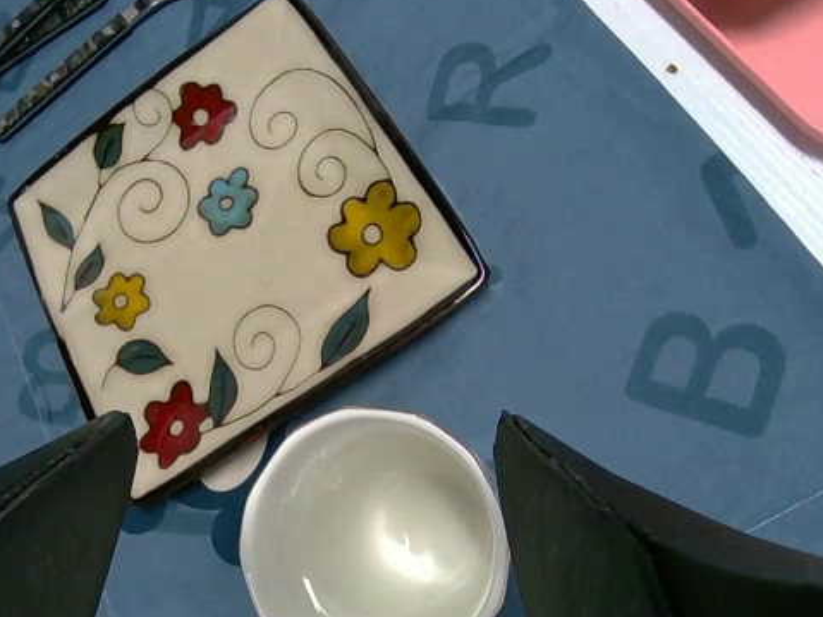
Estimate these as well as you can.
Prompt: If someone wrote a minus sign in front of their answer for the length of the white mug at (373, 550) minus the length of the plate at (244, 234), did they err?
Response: No.

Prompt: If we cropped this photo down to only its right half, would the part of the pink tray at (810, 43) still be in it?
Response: Yes.

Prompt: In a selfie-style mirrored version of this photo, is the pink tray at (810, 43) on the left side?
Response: Yes.

